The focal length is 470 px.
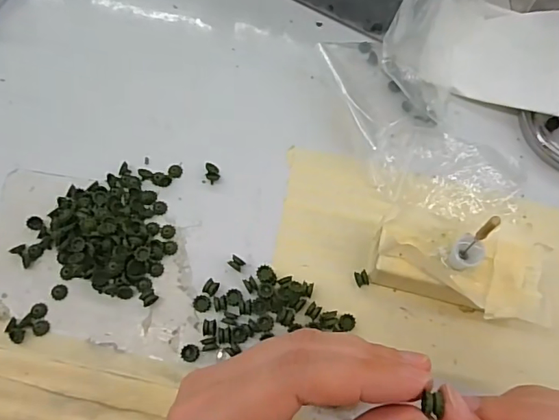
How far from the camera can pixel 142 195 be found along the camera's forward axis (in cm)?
27.9

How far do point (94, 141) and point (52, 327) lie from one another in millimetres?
108

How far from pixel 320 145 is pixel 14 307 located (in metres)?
0.19

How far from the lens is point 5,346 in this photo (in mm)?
254

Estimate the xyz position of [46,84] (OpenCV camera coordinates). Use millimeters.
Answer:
(-146, -80, 311)

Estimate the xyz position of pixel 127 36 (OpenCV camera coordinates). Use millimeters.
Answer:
(-98, -114, 317)

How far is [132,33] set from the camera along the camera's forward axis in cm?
31.8

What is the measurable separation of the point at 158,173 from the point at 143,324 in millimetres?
86

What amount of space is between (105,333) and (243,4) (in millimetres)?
228

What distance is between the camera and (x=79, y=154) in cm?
29.2

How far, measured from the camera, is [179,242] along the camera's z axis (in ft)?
0.89

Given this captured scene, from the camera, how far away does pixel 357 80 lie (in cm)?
29.4

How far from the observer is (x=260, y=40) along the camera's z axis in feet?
1.04

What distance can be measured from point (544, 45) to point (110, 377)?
12.25 inches

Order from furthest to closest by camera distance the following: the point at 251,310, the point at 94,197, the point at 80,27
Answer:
1. the point at 80,27
2. the point at 94,197
3. the point at 251,310

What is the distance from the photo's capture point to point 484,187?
0.26 meters

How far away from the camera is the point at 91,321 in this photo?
26.1 centimetres

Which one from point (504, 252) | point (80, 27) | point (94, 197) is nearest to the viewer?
point (504, 252)

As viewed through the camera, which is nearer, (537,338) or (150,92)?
(537,338)

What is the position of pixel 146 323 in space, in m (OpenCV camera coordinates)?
(-0.069, 0.060, 0.258)

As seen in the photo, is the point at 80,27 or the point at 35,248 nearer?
the point at 35,248

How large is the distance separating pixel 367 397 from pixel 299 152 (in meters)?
0.17

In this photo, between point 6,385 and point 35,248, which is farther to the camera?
point 35,248
